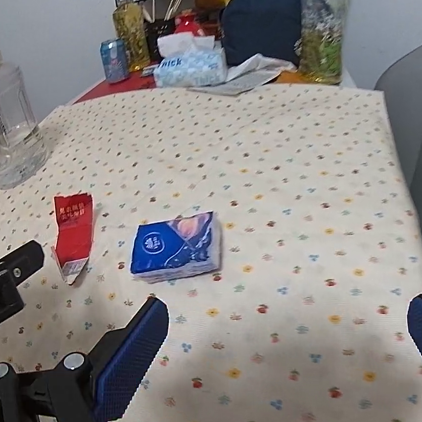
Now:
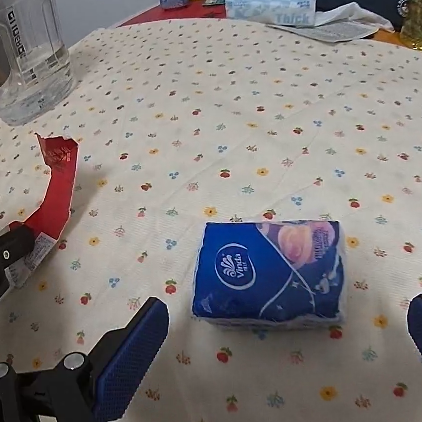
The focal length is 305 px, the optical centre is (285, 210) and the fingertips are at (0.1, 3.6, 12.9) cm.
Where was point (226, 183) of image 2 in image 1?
[153, 205]
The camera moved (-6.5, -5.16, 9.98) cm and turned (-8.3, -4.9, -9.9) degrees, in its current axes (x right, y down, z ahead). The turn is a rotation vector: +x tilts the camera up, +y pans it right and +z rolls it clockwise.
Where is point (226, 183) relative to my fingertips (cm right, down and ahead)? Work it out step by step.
Same point in image 1: (153, 205)
Lens distortion: noticeable, but triangulation still works here
Corrected for the turn = (153, 205) rotated by (8.3, 4.9, 9.9) degrees = (187, 141)
Parallax in y = 141 - 183 = -42 px
Pixels from centre = 141 - 210 = -69 px
Depth = (focal length * move down - pixels from centre * move ahead) / parallax = (305 * (-5.16) - (-69) * 9.98) / (-42) = (-1573.8 - (-688.62)) / (-42) = -885.18 / (-42) = 21.1 cm
Right of the camera = (x - centre x) * depth / focal length = (226 - 285) * 21.1 / 305 = -4.1 cm
Down from the camera = (y - centre y) * depth / focal length = (183 - 210) * 21.1 / 305 = -1.9 cm
Offset = (right, down, depth) - fingertips = (-4.1, -1.9, 21.1) - (0.1, 3.6, 12.9) = (-4.2, -5.5, 8.2) cm
Would closing now pinch that exact spot? no
